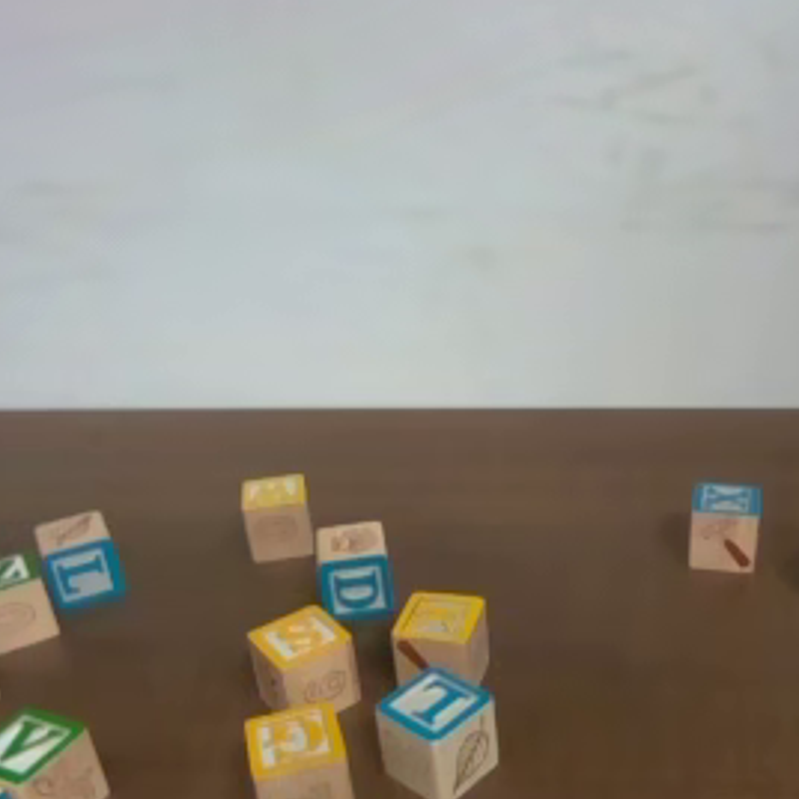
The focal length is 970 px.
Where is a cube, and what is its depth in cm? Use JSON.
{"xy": [296, 743], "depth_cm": 31.7}
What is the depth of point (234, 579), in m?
0.46
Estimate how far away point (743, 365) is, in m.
0.61
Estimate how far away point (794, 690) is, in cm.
37.7
